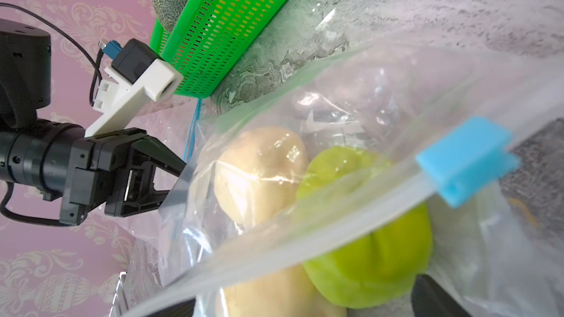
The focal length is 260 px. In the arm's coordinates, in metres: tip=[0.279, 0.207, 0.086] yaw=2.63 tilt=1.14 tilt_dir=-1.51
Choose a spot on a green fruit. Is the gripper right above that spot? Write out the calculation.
Green fruit: at (366, 255)
Spot straight below the gripper: (349, 287)
Gap right in the picture ≈ 0.008 m
Gap up in the picture ≈ 0.012 m
Picture right, in the arm's axes = (cos(yaw), sin(yaw)) = (cos(2.63), sin(2.63)) = (-0.872, 0.490)
Picture up, in the arm's axes = (-sin(yaw), cos(yaw)) = (-0.490, -0.872)
Move = gap right * picture right + gap up * picture up = 0.008 * (-0.872, 0.490) + 0.012 * (-0.490, -0.872) = (-0.013, -0.007) m
New position = tip + move = (0.279, 0.207) + (-0.013, -0.007) = (0.266, 0.200) m
Distance to move = sqrt((-0.013)^2 + (-0.007)^2) = 0.015 m
Lined up (within 0.02 m)? 0.015 < 0.02, so yes
